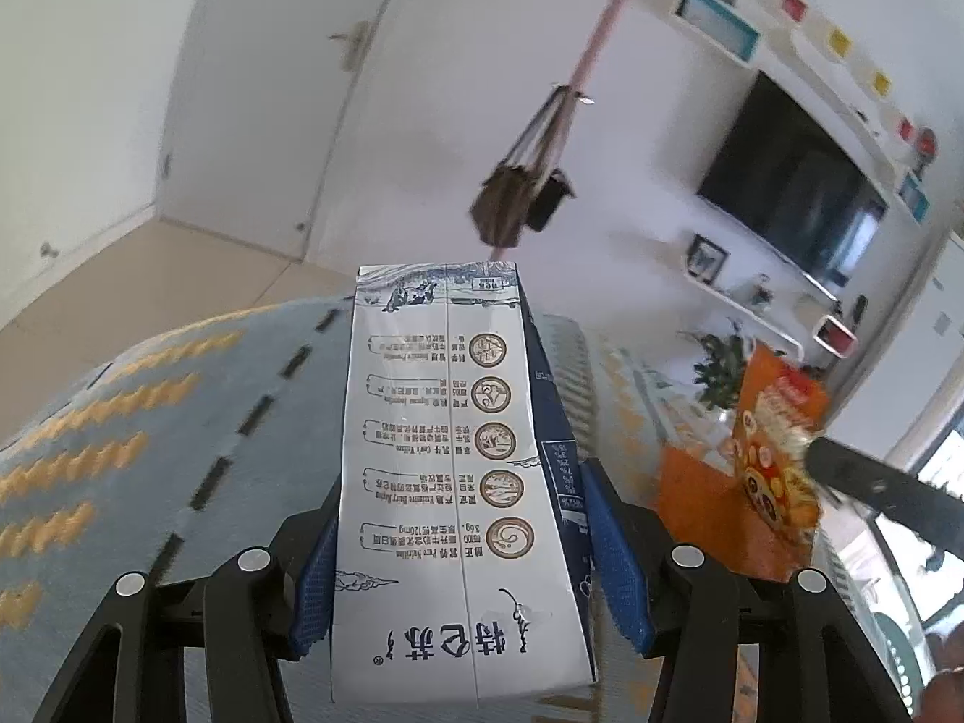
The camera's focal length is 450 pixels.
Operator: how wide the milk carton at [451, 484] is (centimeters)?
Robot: 5.8 centimeters
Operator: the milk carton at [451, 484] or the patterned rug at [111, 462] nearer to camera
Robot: the milk carton
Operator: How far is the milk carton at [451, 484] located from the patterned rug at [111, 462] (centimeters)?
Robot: 13.4 centimeters
